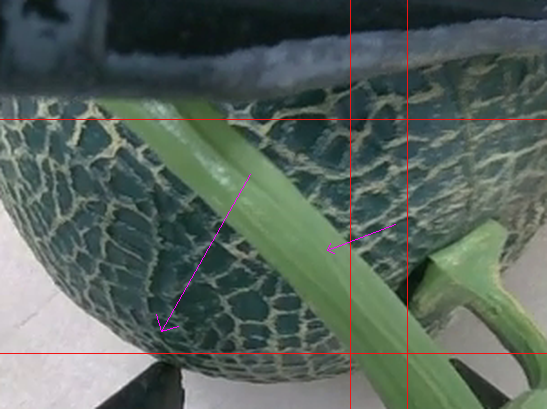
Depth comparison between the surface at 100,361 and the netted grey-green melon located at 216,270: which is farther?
The surface at 100,361.
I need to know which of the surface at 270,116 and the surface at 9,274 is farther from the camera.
The surface at 9,274.
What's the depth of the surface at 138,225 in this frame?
0.098 m.
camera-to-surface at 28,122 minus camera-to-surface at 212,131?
0.026 m.
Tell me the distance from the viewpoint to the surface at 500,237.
0.103 m.
